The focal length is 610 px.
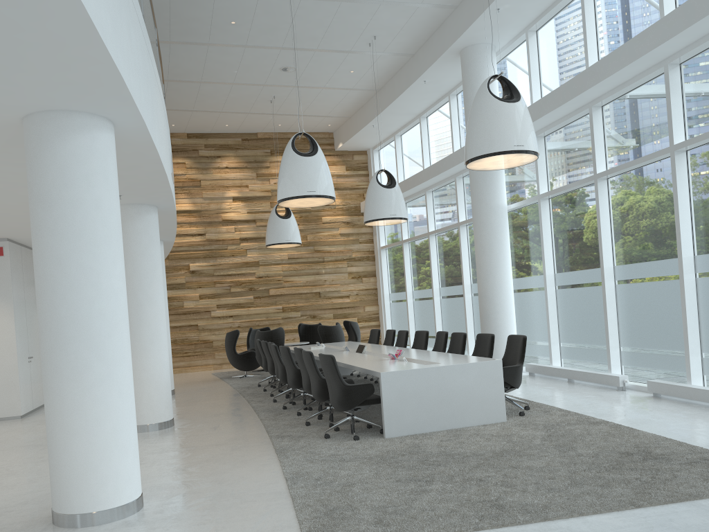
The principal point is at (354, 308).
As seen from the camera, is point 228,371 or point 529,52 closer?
point 529,52

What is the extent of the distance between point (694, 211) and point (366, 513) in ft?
19.4

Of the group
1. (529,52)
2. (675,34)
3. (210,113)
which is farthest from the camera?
(210,113)

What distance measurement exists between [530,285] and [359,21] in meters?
5.82

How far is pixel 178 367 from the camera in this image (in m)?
17.1

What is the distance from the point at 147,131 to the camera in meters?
5.22

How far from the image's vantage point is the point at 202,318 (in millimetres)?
17274

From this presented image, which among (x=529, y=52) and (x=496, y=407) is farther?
(x=529, y=52)

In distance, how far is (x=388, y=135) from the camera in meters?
17.0

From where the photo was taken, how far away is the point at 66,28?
3321 millimetres

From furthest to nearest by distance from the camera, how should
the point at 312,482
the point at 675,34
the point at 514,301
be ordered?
1. the point at 514,301
2. the point at 675,34
3. the point at 312,482

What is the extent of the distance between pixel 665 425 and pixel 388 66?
9961 millimetres

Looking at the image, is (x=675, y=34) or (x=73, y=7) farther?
(x=675, y=34)

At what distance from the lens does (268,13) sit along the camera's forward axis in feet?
35.2

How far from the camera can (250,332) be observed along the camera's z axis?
15.7m

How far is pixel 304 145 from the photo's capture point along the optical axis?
18.0m

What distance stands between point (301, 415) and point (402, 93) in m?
8.33

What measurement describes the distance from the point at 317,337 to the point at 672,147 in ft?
34.1

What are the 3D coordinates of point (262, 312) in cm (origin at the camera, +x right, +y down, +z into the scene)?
(-266, 12, 1764)

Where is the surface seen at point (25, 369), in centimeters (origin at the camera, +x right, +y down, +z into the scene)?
(-584, 108, 1089)

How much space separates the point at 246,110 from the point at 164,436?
10285mm

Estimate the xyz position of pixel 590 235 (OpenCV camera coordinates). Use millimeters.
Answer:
(3747, -1162, 9731)

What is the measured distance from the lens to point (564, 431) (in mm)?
6423
